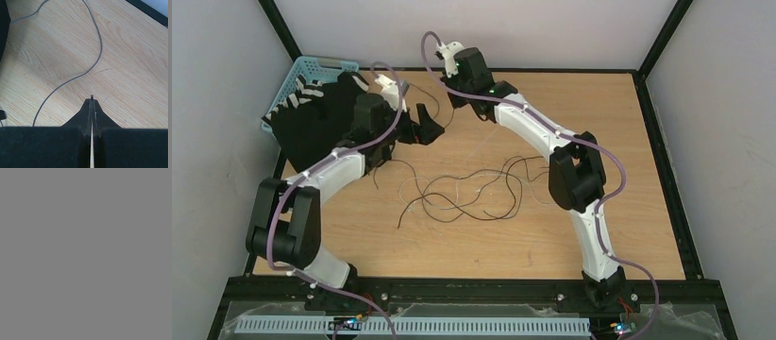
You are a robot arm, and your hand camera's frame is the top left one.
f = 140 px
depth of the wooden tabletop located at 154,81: 11.6 inches
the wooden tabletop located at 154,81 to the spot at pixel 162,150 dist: 11.7 inches
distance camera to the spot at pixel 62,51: 12.7 inches
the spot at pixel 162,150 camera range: 1.2 inches
